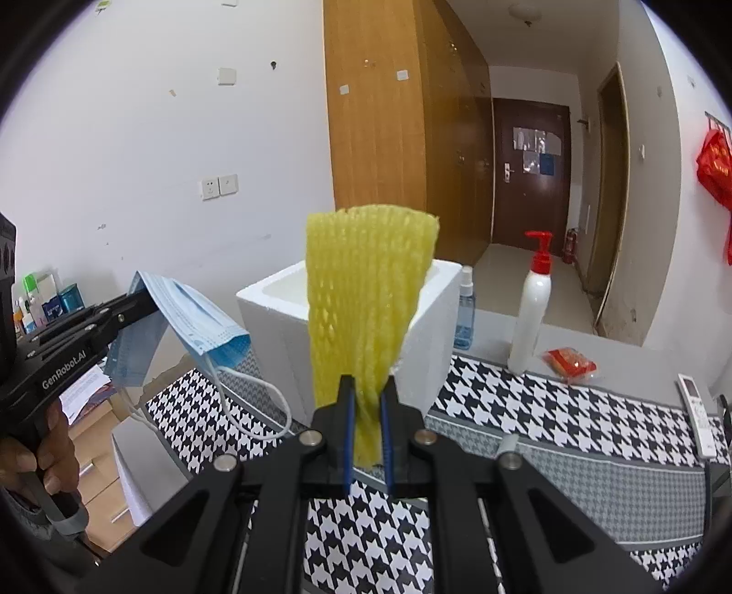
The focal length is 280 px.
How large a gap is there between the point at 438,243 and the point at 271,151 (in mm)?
1069

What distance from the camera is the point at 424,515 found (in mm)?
205

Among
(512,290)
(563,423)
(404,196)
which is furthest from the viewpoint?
(512,290)

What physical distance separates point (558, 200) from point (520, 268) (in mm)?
1211

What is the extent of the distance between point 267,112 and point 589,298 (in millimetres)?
2900

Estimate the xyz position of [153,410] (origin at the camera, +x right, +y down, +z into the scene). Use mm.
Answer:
(-325, 151, 317)

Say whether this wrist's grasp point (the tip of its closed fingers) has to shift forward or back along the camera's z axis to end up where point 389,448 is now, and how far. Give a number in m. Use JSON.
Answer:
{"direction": "back", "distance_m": 0.058}

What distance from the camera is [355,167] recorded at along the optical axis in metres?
1.45

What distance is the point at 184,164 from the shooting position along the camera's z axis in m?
0.81

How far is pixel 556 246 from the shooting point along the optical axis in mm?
3015

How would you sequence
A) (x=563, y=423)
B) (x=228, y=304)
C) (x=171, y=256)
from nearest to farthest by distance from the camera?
1. (x=563, y=423)
2. (x=171, y=256)
3. (x=228, y=304)

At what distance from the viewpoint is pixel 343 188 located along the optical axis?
155.7 centimetres

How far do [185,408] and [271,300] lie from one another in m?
0.25

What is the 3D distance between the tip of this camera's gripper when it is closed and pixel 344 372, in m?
0.02

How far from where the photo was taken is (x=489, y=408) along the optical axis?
31.3cm

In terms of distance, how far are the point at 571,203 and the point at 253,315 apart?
3.87m

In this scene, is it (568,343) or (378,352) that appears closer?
(378,352)

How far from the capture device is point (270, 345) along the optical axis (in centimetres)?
25.8

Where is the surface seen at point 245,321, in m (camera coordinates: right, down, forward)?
(-0.124, 0.011, 0.268)

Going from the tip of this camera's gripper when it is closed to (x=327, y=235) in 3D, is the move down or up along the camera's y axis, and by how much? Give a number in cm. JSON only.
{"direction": "up", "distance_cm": 6.8}

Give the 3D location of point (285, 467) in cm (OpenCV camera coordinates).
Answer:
(-2.1, 4.0, 6.1)

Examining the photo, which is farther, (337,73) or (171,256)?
(337,73)

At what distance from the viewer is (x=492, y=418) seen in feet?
0.97

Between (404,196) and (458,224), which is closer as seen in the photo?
(404,196)

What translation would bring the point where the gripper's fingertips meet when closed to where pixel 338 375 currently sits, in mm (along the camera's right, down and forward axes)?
(-13, -8, -10)

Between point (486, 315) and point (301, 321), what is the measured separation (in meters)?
0.41

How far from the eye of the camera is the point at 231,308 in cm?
119.2
